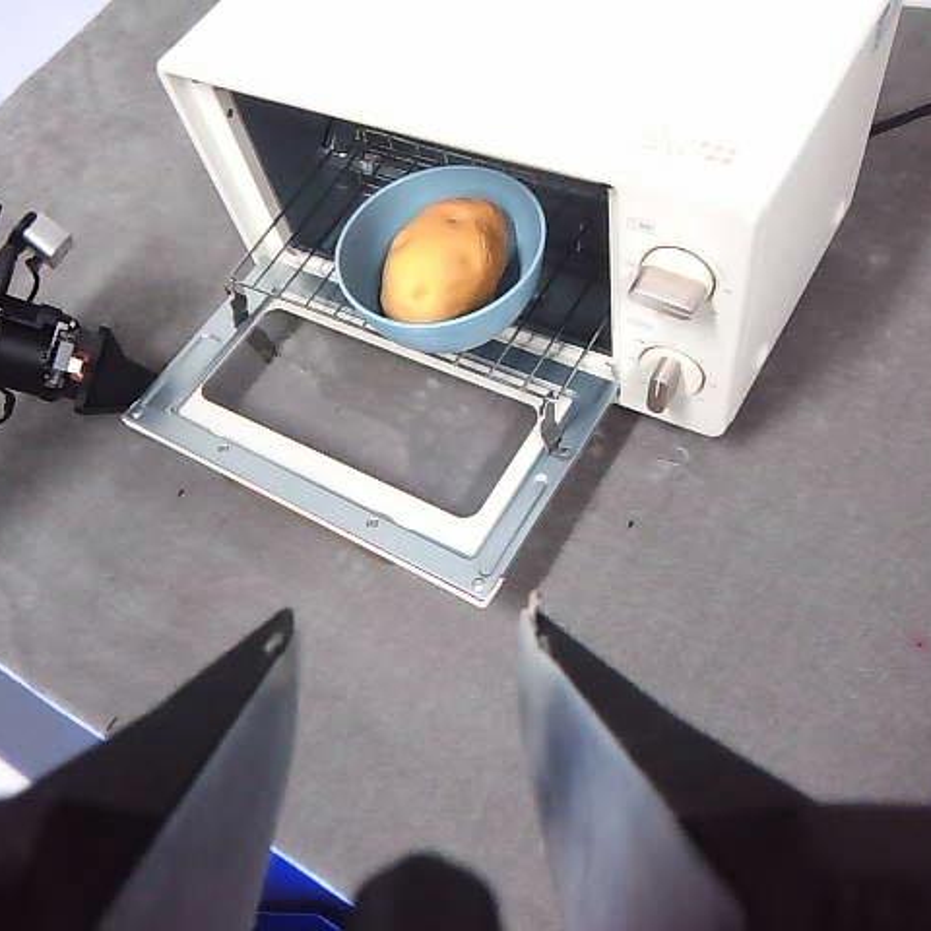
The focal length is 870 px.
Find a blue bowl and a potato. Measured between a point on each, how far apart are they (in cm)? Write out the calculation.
Blue bowl: pixel (390, 208), depth ~ 52.1 cm
Potato: pixel (447, 256), depth ~ 47.5 cm
Offset in the image plane ~ 5.1 cm
Depth offset = 52.1 - 47.5 = 4.6 cm
Distance = sqrt(offset in the image plane**2 + depth offset**2) = sqrt(5.1**2 + 4.6**2) = 6.9 cm
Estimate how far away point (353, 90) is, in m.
0.456
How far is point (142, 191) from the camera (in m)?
0.781
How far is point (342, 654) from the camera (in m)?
0.516
